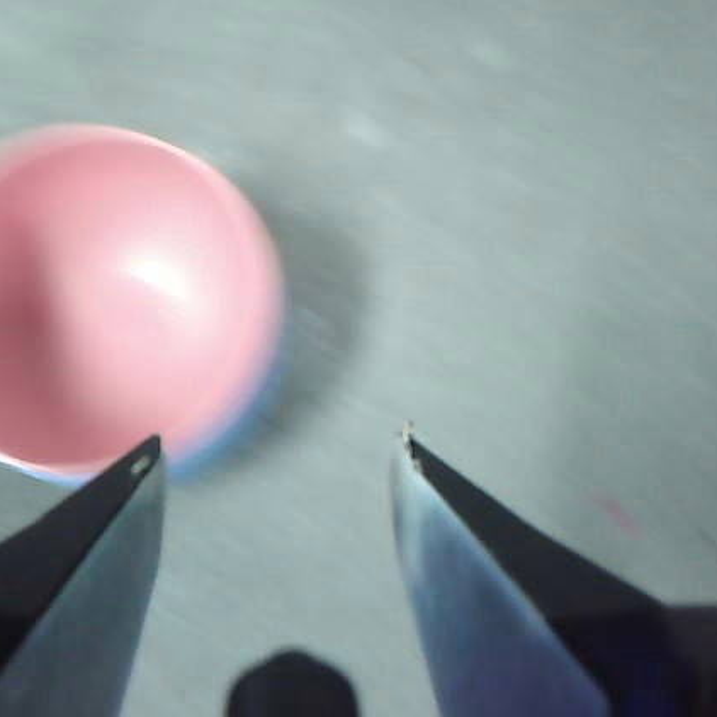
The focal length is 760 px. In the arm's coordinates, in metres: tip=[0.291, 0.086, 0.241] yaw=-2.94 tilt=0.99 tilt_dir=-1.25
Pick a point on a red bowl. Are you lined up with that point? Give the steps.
Red bowl: pixel (87, 291)
Spot straight below the gripper: (375, 701)
Error right in the picture ~ -0.134 m
Error up in the picture ~ 0.185 m
Picture right, in the arm's axes = (cos(yaw), sin(yaw)) = (cos(-2.94), sin(-2.94)) = (-0.980, -0.200)
Picture up, in the arm's axes = (-sin(yaw), cos(yaw)) = (0.200, -0.980)
Move = error right * picture right + error up * picture up = -0.134 * (-0.980, -0.200) + 0.185 * (0.200, -0.980) = (0.168, -0.154) m
New position = tip + move = (0.291, 0.086) + (0.168, -0.154) = (0.459, -0.068) m
Length of the move = sqrt(0.168**2 + (-0.154)**2) = 0.228 m
Lined up (within 0.02 m)? 0.228 >= 0.02, so no
